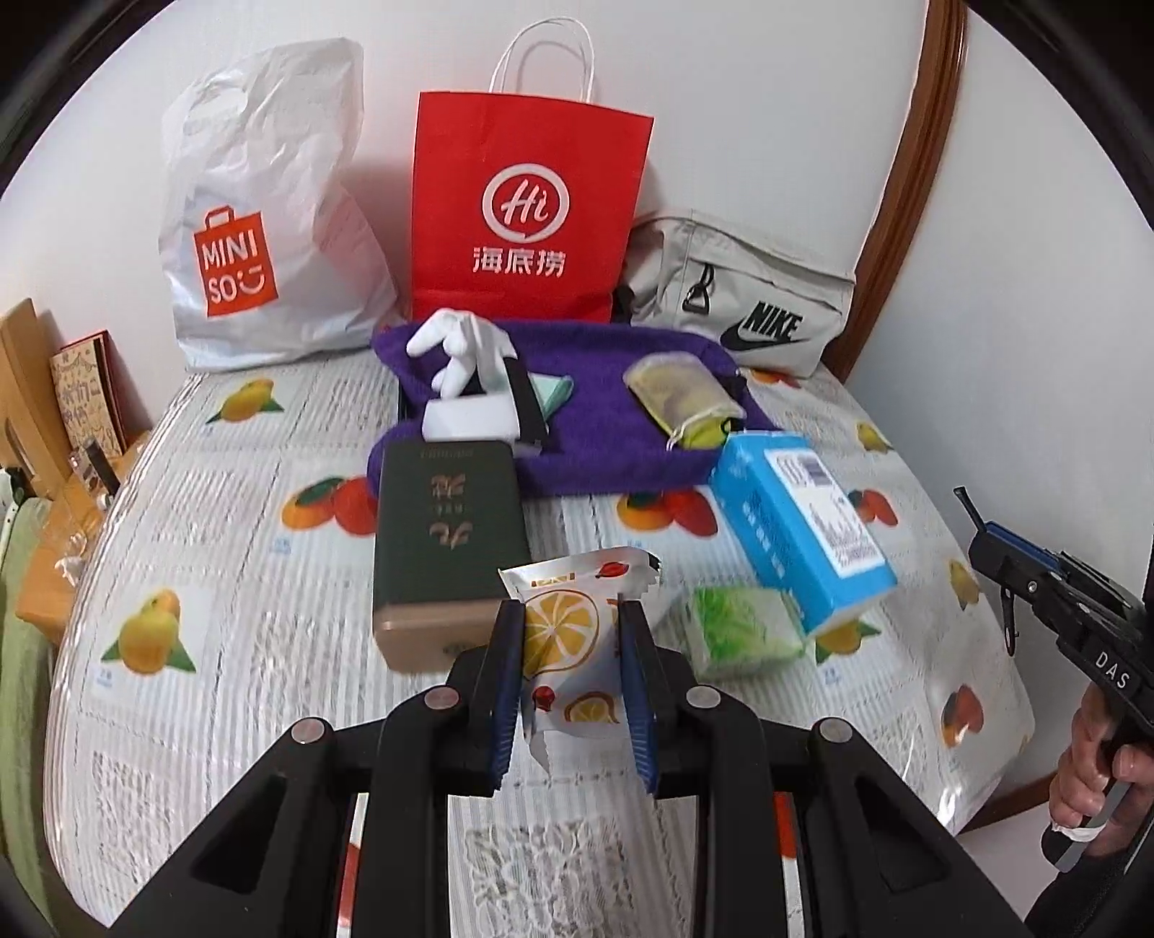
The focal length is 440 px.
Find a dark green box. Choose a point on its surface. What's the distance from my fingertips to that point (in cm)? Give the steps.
Where the fingertips would meet: at (568, 616), depth ≈ 13.1 cm
Dark green box: at (448, 548), depth ≈ 20.7 cm
Ahead = object depth - fingertip depth = 20.7 - 13.1 = 7.6 cm
Right of the fingertips ≈ -5.8 cm
Down from the fingertips ≈ -1.2 cm
Total distance = √(ahead² + right² + down²) = √(7.6² + (-5.8)² + (-1.2)²) = 9.6 cm
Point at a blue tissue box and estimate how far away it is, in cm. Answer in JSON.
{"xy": [801, 526], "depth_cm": 27.2}
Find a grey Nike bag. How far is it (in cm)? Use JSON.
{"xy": [735, 309], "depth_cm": 47.1}
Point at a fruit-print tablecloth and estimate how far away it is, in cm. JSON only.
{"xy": [216, 577], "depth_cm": 22.2}
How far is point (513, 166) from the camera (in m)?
0.33
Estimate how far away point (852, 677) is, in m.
0.26
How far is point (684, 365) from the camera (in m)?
0.41
